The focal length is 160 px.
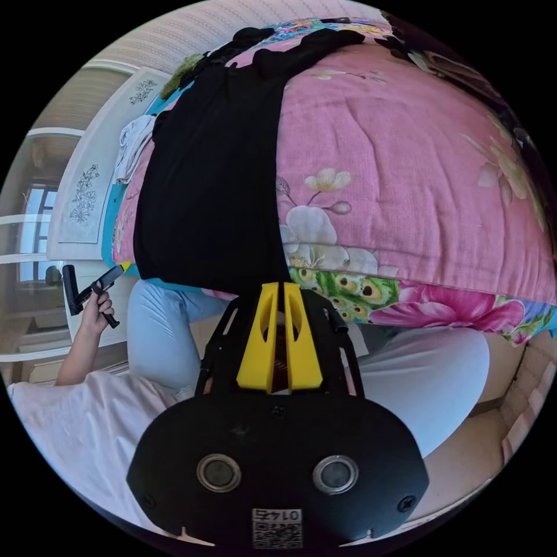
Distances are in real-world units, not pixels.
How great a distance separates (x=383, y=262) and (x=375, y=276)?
1.6 centimetres

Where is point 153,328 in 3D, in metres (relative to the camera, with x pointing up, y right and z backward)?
(-0.101, -0.303, -0.313)

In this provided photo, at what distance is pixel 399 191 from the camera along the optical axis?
10.5 cm

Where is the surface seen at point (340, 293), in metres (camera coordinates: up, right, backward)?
(-0.009, 0.064, -0.168)

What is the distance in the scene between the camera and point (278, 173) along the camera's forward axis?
0.151m

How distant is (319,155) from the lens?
0.131 m

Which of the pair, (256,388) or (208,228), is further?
(208,228)

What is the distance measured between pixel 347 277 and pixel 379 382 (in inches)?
5.06

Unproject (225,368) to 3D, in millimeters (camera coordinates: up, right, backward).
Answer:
(-36, -23, -63)

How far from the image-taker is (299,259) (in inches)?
6.54

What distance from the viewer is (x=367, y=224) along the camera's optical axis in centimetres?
12.4

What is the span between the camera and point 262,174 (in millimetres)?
157

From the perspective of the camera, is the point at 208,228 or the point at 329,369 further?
the point at 208,228

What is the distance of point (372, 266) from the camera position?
138 millimetres

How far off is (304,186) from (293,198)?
0.016 metres

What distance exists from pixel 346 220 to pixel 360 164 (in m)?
0.059

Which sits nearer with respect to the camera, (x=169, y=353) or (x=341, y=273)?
(x=341, y=273)

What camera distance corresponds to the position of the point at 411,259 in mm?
116

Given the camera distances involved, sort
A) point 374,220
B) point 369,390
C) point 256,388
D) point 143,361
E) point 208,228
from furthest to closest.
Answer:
point 143,361 > point 208,228 > point 369,390 > point 374,220 > point 256,388

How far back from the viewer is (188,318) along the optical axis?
46.9 cm

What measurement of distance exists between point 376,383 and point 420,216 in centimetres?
17.9

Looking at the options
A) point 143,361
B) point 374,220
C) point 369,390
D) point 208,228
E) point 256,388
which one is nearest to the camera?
point 256,388

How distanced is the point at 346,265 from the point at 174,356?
394mm
